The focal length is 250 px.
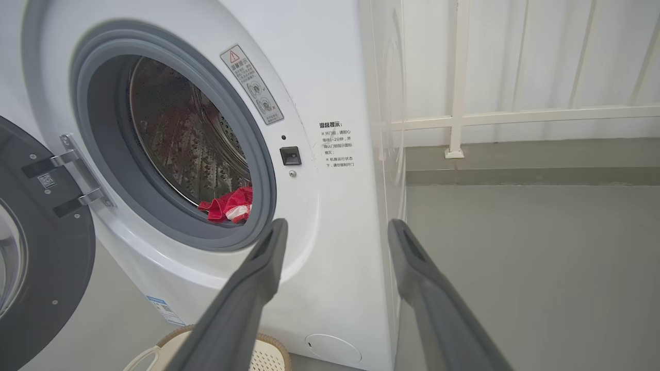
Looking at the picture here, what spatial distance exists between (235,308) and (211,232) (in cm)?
41.9

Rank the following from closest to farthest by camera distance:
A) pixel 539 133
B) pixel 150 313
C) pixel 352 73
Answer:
pixel 352 73
pixel 150 313
pixel 539 133

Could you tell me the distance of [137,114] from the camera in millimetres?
431

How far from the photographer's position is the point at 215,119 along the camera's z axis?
64.6 cm

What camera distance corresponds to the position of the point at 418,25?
79.7 centimetres

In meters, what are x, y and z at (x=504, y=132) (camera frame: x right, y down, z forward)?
(0.675, -0.202, 0.944)

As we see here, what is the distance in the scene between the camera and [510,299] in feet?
1.73

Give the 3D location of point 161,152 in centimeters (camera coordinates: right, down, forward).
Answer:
(-33.7, -6.6, 50.4)

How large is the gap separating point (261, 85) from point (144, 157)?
0.34 meters

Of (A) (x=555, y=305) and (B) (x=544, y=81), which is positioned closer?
(A) (x=555, y=305)

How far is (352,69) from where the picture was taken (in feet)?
0.64

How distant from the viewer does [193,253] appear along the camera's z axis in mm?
445

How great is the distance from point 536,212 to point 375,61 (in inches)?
31.53

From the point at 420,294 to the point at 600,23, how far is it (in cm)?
104.6

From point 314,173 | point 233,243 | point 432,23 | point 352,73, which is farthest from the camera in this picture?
point 432,23

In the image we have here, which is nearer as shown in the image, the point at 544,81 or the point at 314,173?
the point at 314,173

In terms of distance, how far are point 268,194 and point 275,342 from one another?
0.27 meters

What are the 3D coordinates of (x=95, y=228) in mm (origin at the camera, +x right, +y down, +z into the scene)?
(-446, 82, 468)

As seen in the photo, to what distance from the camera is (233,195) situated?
471 millimetres

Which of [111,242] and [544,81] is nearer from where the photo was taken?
[111,242]

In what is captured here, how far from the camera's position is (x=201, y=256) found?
441mm

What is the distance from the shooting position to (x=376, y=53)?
208 mm

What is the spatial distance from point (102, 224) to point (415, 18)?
0.98 m
